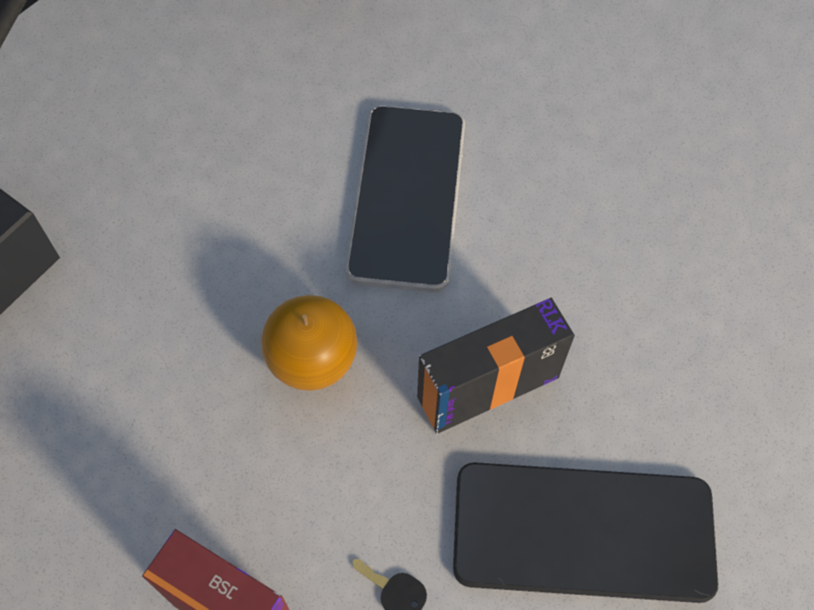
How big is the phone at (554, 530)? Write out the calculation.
Real span ≈ 15.4 cm
Opposite edges: (454, 524), (714, 541)
Apparent span = √((714 - 454)² + (541 - 524)²) = 261 px
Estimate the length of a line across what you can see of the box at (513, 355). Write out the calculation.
Real span ≈ 10.6 cm
Opposite edges: (418, 399), (571, 329)
Apparent span = √((571 - 418)² + (399 - 329)²) = 168 px
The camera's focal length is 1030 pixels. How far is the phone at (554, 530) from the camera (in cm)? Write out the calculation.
Distance = focal length × real span / apparent span = 1030 × 15.4 / 261 = 60.8 cm
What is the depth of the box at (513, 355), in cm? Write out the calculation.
Distance = focal length × real span / apparent span = 1030 × 10.6 / 168 = 65.0 cm
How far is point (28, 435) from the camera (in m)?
0.644
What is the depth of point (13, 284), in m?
0.672
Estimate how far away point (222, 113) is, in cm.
75.5
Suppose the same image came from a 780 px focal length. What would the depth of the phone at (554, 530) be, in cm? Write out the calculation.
Distance = focal length × real span / apparent span = 780 × 15.4 / 261 = 46.0 cm
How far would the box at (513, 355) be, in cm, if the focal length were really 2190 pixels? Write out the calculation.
Distance = focal length × real span / apparent span = 2190 × 10.6 / 168 = 138.2 cm
